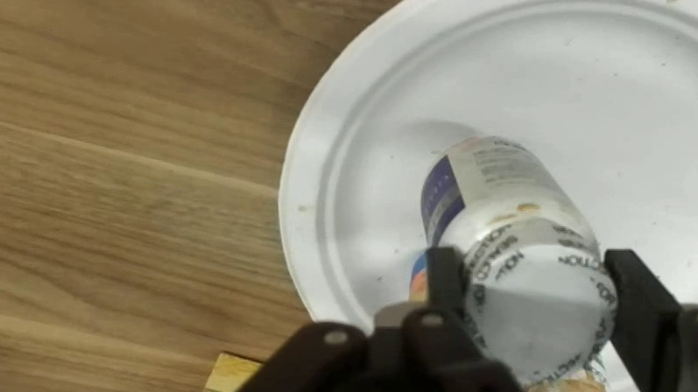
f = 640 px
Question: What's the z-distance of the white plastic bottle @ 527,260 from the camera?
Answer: It's roughly 144 mm from the lens.

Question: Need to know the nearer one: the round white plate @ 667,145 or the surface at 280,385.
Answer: Going with the surface at 280,385.

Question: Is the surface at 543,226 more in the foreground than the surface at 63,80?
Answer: Yes

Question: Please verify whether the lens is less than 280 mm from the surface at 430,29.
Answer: Yes

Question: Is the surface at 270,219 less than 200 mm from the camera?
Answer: No

